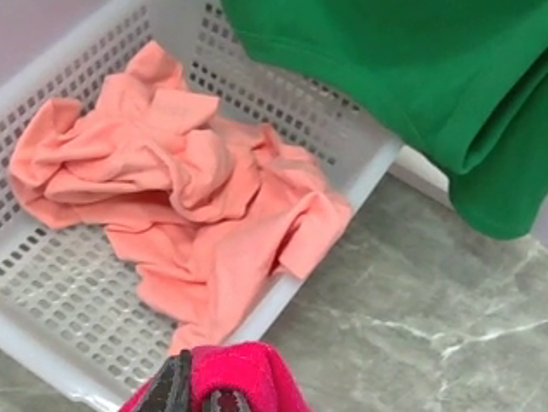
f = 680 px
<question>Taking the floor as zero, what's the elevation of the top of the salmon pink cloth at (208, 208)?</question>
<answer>Measured up from the floor, the highest point of the salmon pink cloth at (208, 208) is at 12.6 cm.</answer>
